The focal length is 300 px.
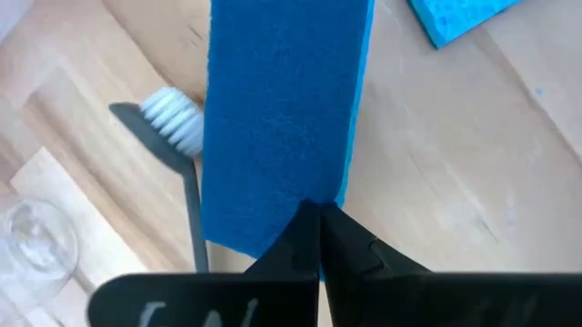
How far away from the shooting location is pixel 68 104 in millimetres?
179

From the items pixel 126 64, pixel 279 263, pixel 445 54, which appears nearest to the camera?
pixel 279 263

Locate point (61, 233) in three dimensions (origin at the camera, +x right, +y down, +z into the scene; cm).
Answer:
(-15.8, 4.6, 19.8)

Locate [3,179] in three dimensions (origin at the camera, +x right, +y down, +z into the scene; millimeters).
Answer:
(-198, 9, 199)

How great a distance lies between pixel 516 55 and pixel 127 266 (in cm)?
25.1

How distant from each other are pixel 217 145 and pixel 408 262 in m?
0.080

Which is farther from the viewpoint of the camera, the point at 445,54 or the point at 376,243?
the point at 445,54

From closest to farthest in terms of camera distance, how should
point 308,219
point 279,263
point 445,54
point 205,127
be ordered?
point 279,263, point 308,219, point 205,127, point 445,54

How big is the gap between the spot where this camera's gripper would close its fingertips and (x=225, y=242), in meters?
0.042

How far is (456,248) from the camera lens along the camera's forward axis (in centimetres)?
15.5

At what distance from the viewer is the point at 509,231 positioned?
0.149 m

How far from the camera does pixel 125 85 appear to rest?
0.560 ft

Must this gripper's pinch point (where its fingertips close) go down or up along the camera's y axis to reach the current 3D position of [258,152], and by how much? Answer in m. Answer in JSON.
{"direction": "up", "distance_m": 0.024}

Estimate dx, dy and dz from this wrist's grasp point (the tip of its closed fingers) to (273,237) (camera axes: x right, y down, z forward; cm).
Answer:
(-1.8, 0.9, 0.4)

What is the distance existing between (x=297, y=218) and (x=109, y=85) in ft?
0.499

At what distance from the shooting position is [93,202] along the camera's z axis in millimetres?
189

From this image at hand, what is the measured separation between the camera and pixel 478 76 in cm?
13.9

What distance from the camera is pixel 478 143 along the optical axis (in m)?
0.145

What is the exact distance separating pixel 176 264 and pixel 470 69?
199mm

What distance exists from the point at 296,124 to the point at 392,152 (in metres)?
0.070

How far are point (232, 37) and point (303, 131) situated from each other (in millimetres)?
43

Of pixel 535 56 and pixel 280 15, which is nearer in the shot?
pixel 280 15

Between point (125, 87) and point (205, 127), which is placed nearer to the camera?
point (205, 127)

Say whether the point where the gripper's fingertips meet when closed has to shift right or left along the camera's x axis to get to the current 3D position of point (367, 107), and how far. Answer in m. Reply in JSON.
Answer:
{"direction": "right", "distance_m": 0.028}

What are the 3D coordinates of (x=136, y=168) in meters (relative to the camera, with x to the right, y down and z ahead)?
(-0.096, 0.001, 0.179)

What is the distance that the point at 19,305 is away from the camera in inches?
8.58

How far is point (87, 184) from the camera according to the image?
18.7 centimetres
